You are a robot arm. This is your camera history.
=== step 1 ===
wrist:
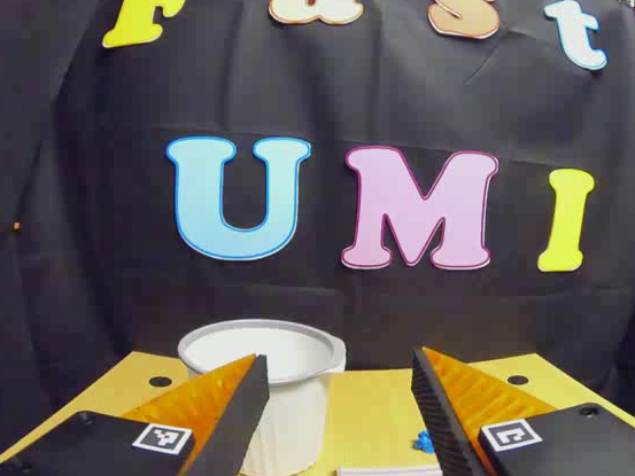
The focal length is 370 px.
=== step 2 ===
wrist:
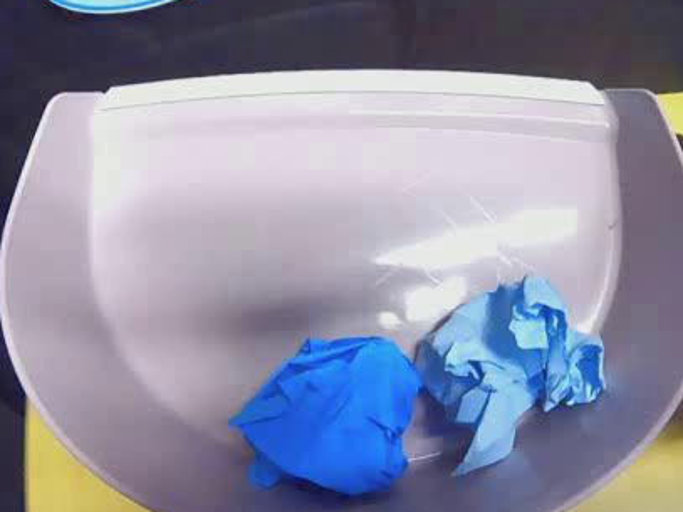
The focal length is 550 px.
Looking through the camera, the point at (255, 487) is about 12.7 cm away.
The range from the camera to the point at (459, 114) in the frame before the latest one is 74.8 cm.
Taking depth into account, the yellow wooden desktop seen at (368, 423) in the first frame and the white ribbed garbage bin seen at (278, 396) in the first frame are 30.3 cm apart.
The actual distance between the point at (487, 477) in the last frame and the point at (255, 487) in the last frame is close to 6.1 cm.
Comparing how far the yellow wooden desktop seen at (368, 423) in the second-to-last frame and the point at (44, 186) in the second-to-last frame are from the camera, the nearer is the yellow wooden desktop seen at (368, 423) in the second-to-last frame.
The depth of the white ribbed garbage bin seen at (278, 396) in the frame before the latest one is 40.5 cm.
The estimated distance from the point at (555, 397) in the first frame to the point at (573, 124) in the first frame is 75.8 cm.
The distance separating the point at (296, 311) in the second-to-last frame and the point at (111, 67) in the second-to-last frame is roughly 83.9 cm.
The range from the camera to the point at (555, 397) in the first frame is 59.1 cm.
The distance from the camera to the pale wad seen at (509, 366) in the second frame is 14.2 cm.
